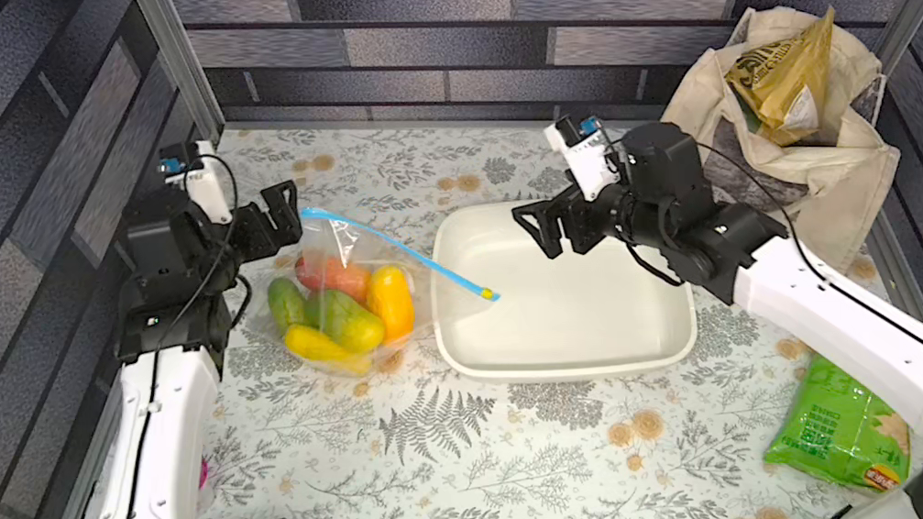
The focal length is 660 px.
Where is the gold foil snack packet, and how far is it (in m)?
(776, 83), 0.948 m
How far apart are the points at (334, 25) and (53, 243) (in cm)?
52.3
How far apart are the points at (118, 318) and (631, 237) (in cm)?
77.1
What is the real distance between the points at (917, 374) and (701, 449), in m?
0.46
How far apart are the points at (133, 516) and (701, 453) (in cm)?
67.1
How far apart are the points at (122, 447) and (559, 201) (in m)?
0.44
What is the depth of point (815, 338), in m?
0.53
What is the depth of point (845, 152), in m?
0.90
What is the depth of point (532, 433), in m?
0.88
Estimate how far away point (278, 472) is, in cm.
84.8
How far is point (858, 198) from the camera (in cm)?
93.1
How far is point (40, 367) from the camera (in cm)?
80.7
